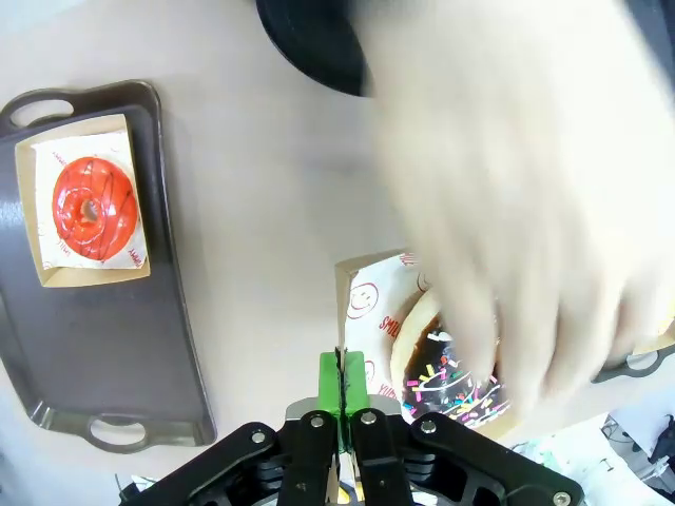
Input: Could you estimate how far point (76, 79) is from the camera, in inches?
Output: Looks like 11.1 in.
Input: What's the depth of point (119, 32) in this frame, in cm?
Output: It's roughly 27.5 cm from the lens.
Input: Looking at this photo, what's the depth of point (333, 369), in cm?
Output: Point (333, 369) sits about 14.1 cm away.
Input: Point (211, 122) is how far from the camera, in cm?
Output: The camera is 31.4 cm from point (211, 122).
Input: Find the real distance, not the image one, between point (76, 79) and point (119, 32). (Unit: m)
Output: They're about 0.063 m apart.
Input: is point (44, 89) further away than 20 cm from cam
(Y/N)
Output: Y
